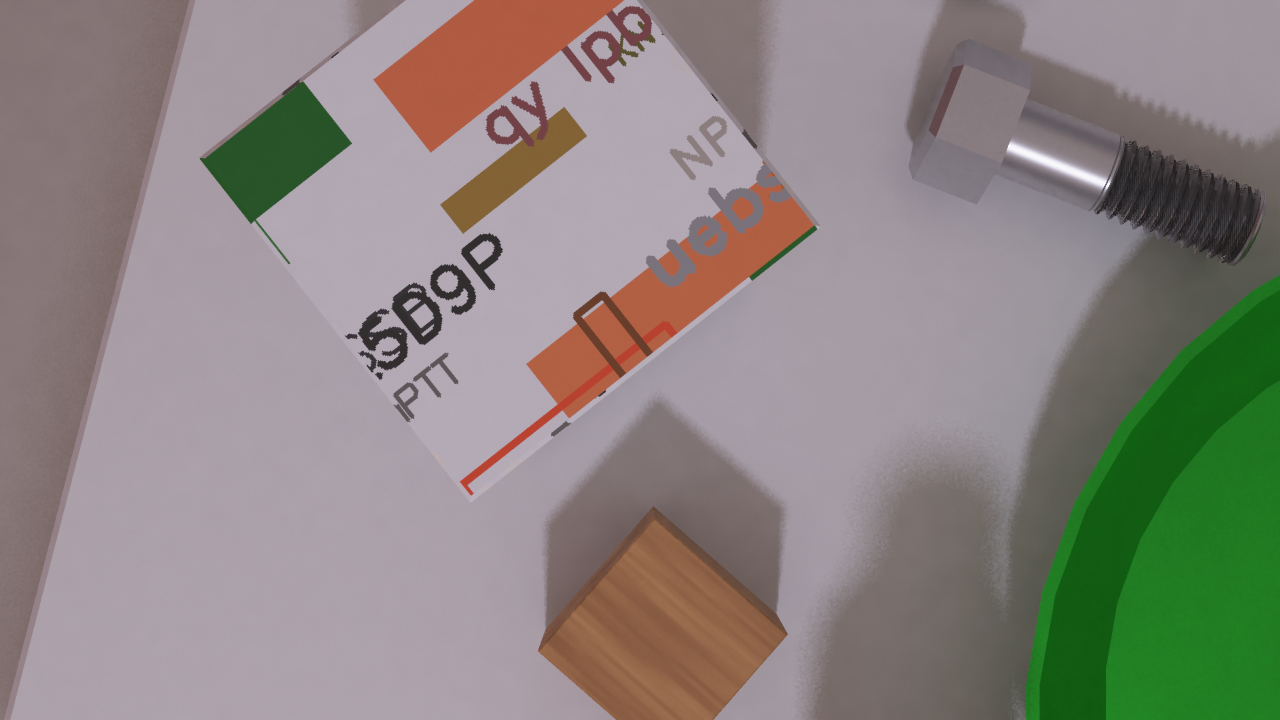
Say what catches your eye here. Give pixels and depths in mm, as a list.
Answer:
- box (508, 210): 323 mm

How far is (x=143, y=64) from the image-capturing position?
1398 millimetres

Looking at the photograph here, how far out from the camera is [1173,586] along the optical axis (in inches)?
20.16

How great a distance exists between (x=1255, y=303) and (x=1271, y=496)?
0.208 ft

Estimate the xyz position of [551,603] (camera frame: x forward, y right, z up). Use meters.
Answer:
(0.516, -0.022, -0.060)

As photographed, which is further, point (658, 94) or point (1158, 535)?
point (1158, 535)

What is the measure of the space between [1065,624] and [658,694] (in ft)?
0.31

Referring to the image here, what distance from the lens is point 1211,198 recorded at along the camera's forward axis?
493mm

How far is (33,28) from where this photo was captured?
4.585 feet

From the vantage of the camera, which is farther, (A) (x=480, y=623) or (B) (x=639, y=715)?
(A) (x=480, y=623)

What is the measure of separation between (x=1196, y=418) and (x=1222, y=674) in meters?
0.07

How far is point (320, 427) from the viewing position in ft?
1.69

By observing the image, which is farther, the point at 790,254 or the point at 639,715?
the point at 790,254

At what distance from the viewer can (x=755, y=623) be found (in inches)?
18.74

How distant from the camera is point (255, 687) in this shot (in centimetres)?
51.6

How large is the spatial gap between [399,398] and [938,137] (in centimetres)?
20.2

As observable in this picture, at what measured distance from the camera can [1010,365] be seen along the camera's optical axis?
51.6 cm

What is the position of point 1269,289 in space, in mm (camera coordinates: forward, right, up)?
(471, 141, 16)
